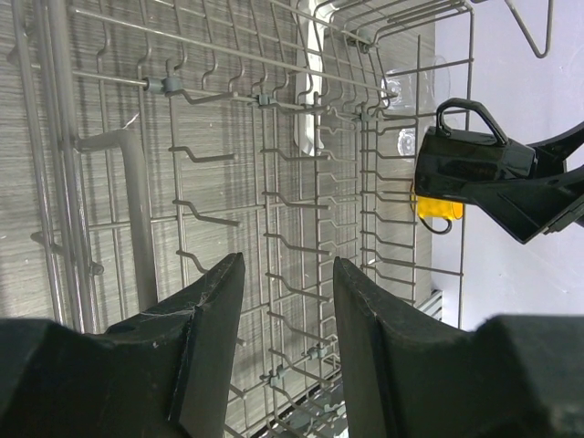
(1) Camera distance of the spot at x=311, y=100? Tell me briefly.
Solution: In this image, the depth of the spot at x=311, y=100 is roughly 44.6 centimeters.
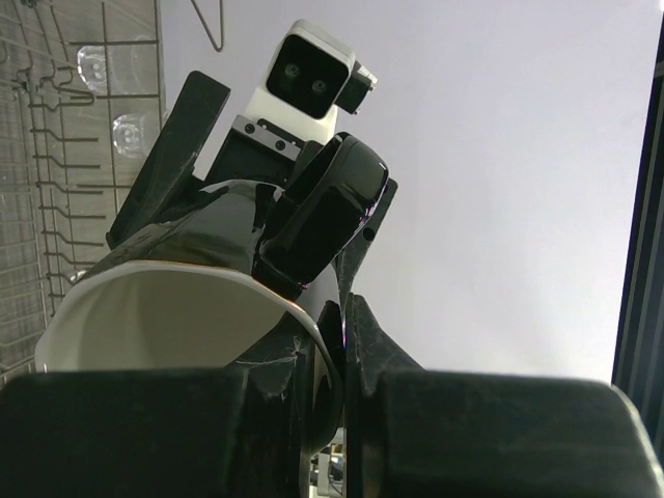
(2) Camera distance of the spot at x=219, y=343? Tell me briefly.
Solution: In this image, the depth of the spot at x=219, y=343 is roughly 14.7 centimeters.
